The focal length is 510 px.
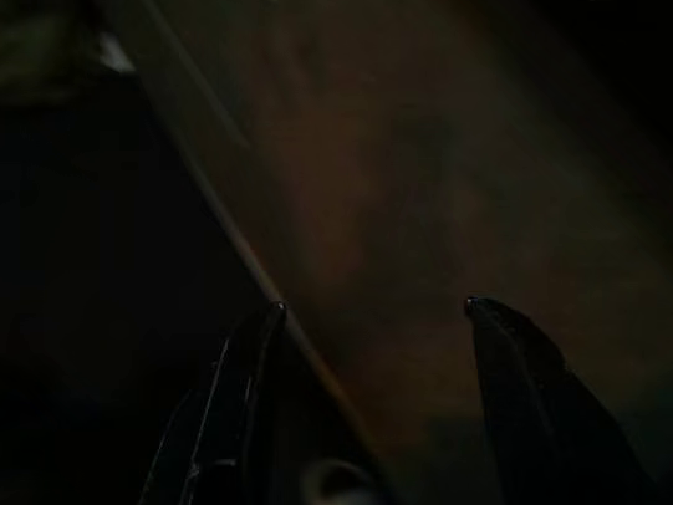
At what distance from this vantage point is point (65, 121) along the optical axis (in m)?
0.859

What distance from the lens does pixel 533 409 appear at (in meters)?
0.079

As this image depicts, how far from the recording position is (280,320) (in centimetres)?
10.1

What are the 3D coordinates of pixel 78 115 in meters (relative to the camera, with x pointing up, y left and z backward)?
(0.235, 0.439, -0.861)

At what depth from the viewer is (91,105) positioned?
86.4 centimetres

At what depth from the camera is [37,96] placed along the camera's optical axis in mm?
864

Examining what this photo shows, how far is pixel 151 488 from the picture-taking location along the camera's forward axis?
0.068m

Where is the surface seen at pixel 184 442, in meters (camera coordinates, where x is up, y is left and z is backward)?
(-0.027, 0.022, -0.073)

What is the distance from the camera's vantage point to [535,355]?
0.087m

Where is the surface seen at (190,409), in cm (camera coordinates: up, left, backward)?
(-2.4, 2.2, -7.9)

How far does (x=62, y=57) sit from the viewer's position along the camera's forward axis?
84.8cm

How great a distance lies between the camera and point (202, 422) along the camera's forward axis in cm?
7.5
